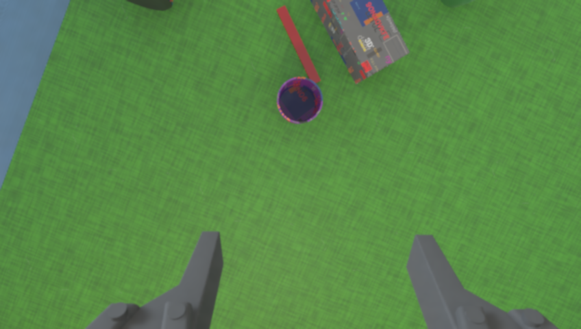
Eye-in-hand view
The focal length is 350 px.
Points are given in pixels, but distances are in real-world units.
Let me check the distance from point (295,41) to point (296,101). 6.5 centimeters.
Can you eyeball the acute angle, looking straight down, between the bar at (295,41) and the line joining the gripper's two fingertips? 63°.
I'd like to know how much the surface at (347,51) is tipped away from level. 90°.
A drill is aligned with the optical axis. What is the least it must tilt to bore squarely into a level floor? 6°.
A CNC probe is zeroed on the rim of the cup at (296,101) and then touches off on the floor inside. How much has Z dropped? 5.3 centimeters.
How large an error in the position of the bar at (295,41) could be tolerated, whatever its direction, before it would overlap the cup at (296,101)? 0.6 centimeters.
